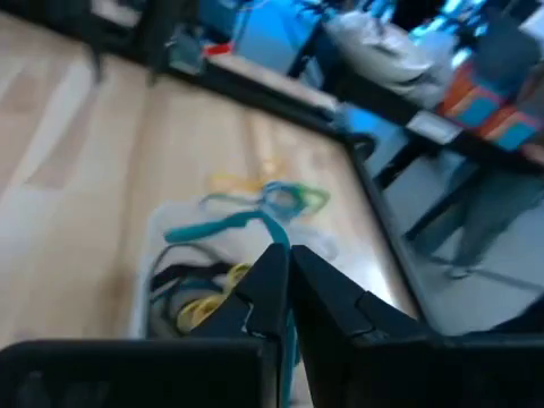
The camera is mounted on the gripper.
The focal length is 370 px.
Is the distance from the camera to the spot at pixel (136, 51) greater than the distance to the spot at pixel (319, 338)? Write 1 for yes and 0 for no. Answer: 1
Along the viewing direction, how far away is the spot at pixel (180, 263)? Answer: approx. 31.2 centimetres
For the log: distance between the spot at pixel (117, 43) and the spot at pixel (319, 338)? Answer: approx. 55.3 centimetres
I want to know how far the spot at pixel (302, 268) is from the camera. Answer: approx. 9.0 centimetres
Nearer to camera: the spot at pixel (117, 43), or the spot at pixel (105, 137)? Answer: the spot at pixel (105, 137)
How far back from the lens is the spot at pixel (176, 81)? Answer: approx. 55.6 centimetres
Find the distance between the spot at pixel (176, 81) and the spot at pixel (180, 263). Answer: approx. 34.7 centimetres
